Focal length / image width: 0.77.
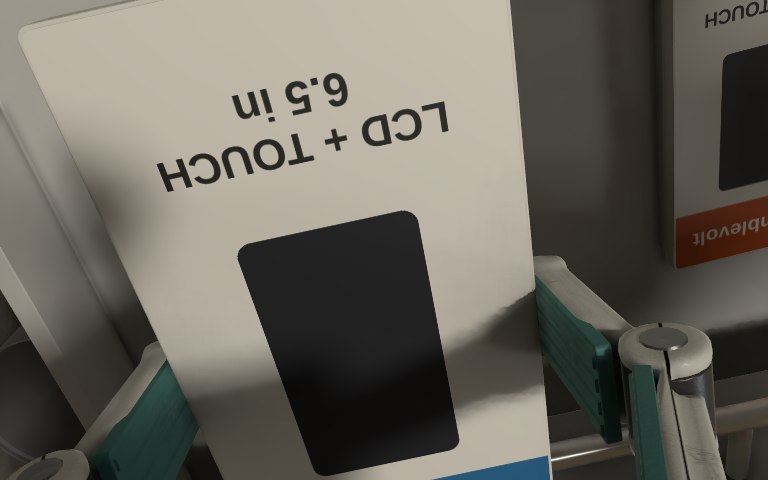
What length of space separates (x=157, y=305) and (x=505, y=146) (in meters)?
0.094

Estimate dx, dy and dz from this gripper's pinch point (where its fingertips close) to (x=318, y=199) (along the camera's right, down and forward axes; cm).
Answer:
(-0.9, -4.2, -2.8)

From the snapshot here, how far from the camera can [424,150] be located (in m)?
0.138

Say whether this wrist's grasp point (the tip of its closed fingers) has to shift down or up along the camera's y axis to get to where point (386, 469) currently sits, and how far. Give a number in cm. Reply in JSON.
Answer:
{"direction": "down", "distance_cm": 3.9}

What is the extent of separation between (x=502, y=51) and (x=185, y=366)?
0.113 meters

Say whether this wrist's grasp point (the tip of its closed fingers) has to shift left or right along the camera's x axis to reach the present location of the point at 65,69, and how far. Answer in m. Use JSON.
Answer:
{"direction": "left", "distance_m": 0.059}

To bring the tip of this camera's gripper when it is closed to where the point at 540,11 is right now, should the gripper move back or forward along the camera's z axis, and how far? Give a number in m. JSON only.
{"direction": "forward", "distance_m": 0.160}

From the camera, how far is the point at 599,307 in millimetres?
139

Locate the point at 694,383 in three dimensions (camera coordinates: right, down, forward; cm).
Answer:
(5.8, 2.7, 11.2)

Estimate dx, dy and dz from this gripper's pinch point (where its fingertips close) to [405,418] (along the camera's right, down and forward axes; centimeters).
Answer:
(1.3, 2.0, 0.6)

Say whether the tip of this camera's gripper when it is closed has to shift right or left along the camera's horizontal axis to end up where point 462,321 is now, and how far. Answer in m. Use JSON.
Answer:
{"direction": "right", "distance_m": 0.028}

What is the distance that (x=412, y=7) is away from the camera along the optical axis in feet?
0.404

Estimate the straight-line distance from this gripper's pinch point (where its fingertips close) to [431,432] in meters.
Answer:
0.034

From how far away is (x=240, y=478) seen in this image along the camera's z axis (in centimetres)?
18.1

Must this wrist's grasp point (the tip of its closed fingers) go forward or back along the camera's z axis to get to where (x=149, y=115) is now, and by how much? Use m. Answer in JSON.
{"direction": "back", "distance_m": 0.041}

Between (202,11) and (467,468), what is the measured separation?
14.9cm

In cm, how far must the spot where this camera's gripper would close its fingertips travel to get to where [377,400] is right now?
1.5

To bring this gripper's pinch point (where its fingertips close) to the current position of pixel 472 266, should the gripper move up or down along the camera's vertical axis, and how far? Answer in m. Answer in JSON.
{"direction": "up", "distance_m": 0.025}

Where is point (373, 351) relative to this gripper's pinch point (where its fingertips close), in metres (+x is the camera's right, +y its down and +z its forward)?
(0.004, -0.002, -0.006)

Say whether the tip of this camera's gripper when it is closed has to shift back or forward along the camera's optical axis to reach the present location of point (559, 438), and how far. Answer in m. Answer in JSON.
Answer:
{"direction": "forward", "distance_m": 0.162}
